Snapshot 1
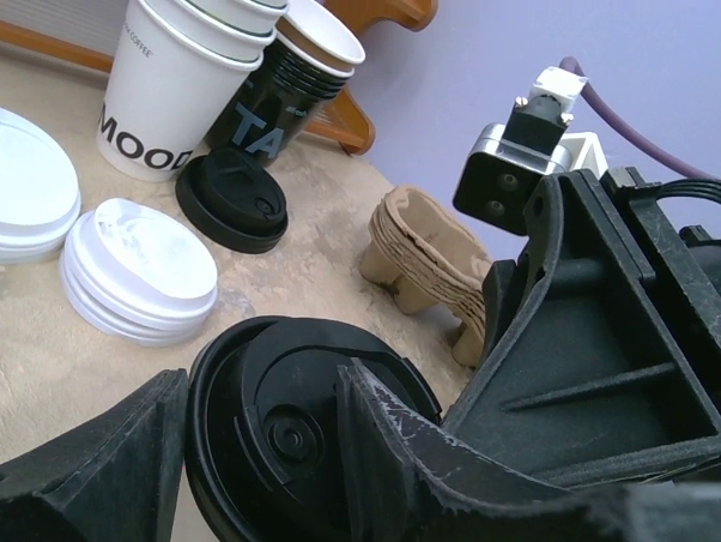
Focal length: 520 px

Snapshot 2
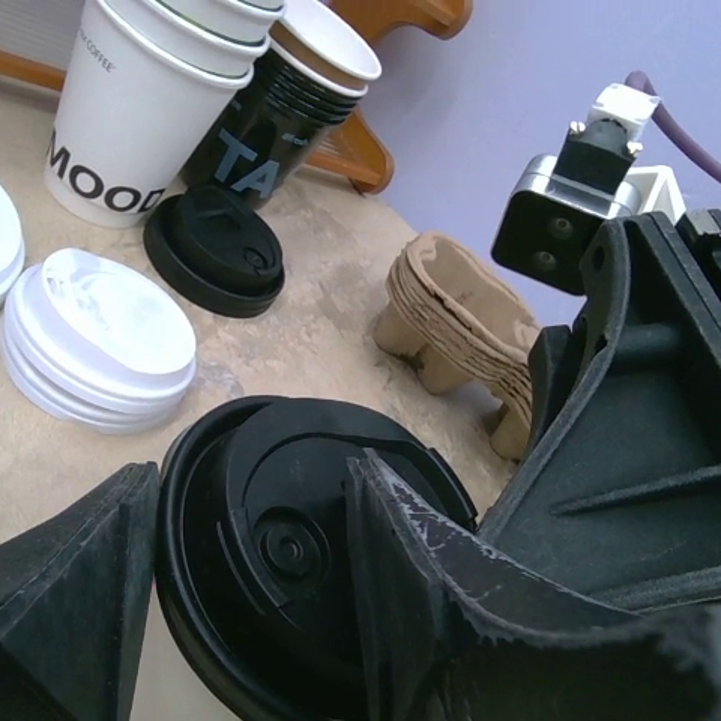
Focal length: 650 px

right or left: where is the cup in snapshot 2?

left

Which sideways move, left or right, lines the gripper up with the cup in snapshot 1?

left

